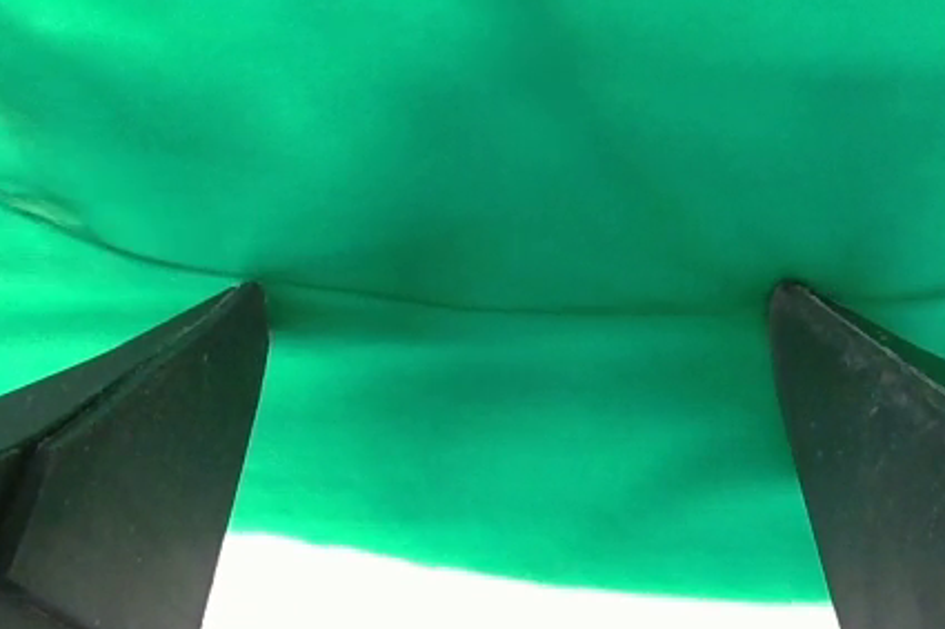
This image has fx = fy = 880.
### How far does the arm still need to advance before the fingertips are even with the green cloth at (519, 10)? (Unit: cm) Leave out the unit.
2.4

